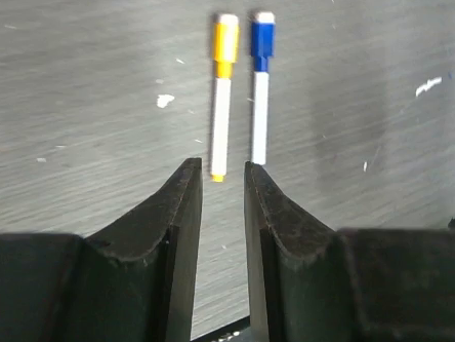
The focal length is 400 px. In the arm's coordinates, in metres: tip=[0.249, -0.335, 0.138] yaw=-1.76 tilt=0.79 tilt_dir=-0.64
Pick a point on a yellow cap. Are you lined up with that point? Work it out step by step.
Yellow cap: pixel (228, 23)
Going straight down, the gripper lands at: (145, 115)
Gap right in the image ≈ 0.051 m
Gap up in the image ≈ 0.060 m
Image right, in the arm's axes = (cos(yaw), sin(yaw)) = (cos(-1.76), sin(-1.76)) = (-0.188, -0.982)
Image up, in the arm's axes = (-sin(yaw), cos(yaw)) = (0.982, -0.188)
Move = gap right × image right + gap up × image up = 0.051 × (-0.188, -0.982) + 0.060 × (0.982, -0.188) = (0.049, -0.061) m
Goal = tip + move = (0.249, -0.335) + (0.049, -0.061) = (0.298, -0.396) m
Length of the move = √(0.049² + (-0.061)²) = 0.078 m
Lined up (within 0.02 m)? 0.078 ≥ 0.02, so no
